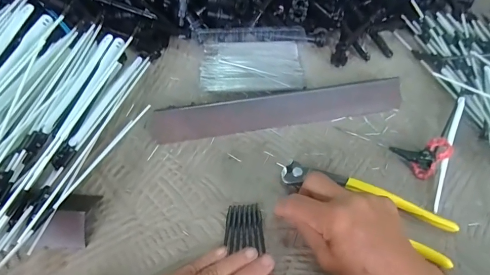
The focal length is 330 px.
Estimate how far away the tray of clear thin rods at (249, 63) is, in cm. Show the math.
Endpoints: (192, 36), (304, 30)
True span ≈ 14.1 cm
Span in the image = √((304 − 192)² + (36 − 30)²) = 112 px
Depth = focal length × true span / span in the image = 330 × 14.1 / 112 = 41.5 cm
